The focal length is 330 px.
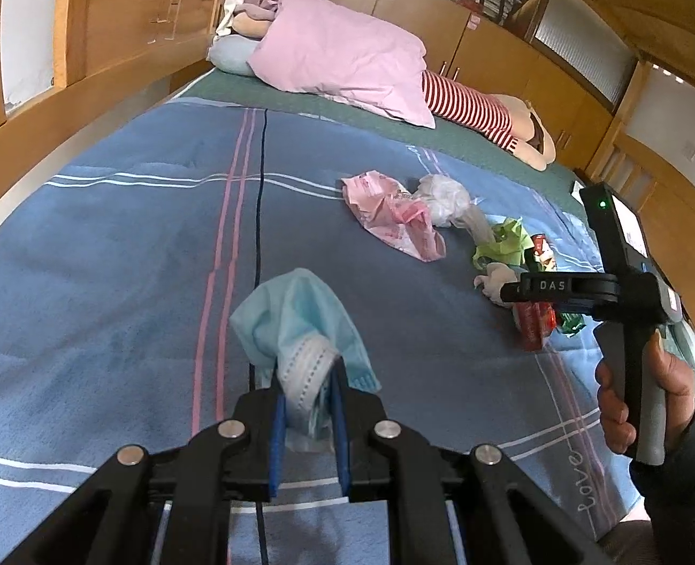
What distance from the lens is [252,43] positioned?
2.137 feet

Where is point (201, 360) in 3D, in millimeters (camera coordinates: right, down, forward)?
(-92, 50, 191)

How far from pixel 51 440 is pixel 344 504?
0.176 m

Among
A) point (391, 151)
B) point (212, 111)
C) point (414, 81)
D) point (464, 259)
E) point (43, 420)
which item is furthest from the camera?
point (414, 81)

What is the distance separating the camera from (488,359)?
0.281m

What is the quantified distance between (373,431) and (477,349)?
0.783ft

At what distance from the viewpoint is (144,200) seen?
0.272 meters

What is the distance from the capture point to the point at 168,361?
0.181 m

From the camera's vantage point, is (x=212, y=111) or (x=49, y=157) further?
(x=212, y=111)

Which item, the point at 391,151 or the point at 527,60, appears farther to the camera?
the point at 527,60

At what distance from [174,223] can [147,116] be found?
11.77 inches

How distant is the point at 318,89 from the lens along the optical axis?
2.205 ft

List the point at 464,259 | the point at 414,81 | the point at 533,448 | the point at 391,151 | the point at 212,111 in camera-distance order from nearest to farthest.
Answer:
the point at 533,448
the point at 464,259
the point at 212,111
the point at 391,151
the point at 414,81

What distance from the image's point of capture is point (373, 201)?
338 mm

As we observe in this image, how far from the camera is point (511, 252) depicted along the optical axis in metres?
0.376

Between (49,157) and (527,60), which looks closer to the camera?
(49,157)

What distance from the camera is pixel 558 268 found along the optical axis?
464 mm

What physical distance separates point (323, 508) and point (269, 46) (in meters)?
0.826

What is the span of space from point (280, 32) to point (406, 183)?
514 millimetres

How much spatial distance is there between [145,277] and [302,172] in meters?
0.242

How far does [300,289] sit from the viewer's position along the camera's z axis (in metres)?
0.126

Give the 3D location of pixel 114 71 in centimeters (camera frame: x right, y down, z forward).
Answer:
(-32.2, -30.9, 30.9)

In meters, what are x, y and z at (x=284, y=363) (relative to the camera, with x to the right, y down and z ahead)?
(-0.020, 0.026, 0.104)
